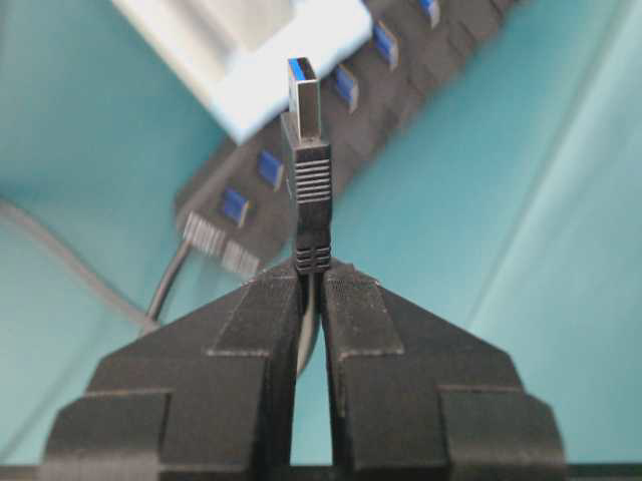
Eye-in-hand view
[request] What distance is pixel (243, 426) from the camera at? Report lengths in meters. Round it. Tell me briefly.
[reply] In this image, the depth of pixel (243, 426) is roughly 0.07 m.
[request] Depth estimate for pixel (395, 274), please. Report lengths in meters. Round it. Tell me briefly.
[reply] The camera sees pixel (395, 274) at a depth of 0.31 m.
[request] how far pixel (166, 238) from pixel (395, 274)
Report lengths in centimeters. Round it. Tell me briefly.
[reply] Measured in 3D, the distance from pixel (166, 238) to pixel (395, 274) is 11 cm.
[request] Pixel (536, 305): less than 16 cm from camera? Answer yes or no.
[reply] no
